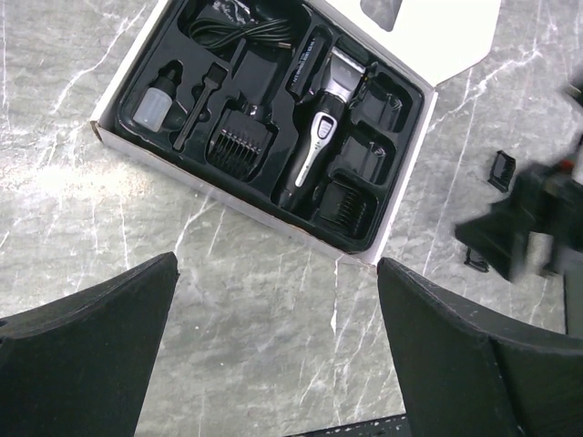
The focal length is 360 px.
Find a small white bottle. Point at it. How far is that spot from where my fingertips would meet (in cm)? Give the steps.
Where the fingertips would meet: pixel (276, 263), depth ≈ 14.9 cm
Small white bottle: pixel (157, 102), depth ≈ 28.2 cm
Forward = object depth − fingertip depth = 28.2 − 14.9 = 13.3 cm
Right of the fingertips ≈ -10.0 cm
Down from the fingertips ≈ -11.2 cm
Total distance = √(forward² + right² + down²) = √(13.3² + (-10.0)² + (-11.2)²) = 20.1 cm
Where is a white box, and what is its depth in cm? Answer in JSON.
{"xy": [438, 38], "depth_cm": 38.9}
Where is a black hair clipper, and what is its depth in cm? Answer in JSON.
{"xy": [342, 76], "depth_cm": 35.9}
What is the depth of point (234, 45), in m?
0.338
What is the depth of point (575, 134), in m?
0.577
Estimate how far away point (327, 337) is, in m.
0.391
